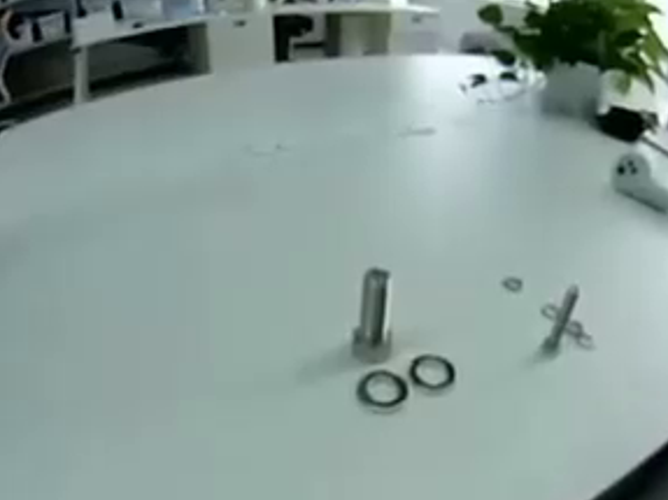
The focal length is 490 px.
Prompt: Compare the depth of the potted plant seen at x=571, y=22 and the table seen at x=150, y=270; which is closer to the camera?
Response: table

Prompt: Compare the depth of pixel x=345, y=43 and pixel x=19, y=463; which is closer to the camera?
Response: pixel x=19, y=463

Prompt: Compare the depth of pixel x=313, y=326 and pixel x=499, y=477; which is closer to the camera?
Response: pixel x=499, y=477

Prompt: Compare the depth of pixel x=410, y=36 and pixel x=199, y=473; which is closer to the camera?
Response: pixel x=199, y=473

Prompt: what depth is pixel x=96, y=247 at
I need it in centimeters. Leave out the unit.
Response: 49.6

